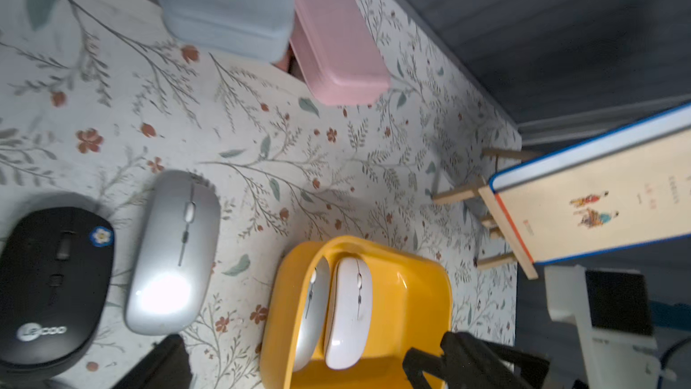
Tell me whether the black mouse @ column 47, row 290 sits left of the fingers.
yep
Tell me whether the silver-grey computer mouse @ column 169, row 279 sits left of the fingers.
yep
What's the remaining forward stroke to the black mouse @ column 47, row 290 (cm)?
6.7cm
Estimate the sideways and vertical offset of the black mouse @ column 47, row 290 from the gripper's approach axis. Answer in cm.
15.5cm to the left and 4.7cm down
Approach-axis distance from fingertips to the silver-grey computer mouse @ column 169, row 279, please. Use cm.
10.6cm
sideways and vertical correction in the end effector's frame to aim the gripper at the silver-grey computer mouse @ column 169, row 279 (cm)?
10.7cm to the left and 7.7cm down
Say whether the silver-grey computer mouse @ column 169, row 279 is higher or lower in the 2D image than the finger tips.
higher
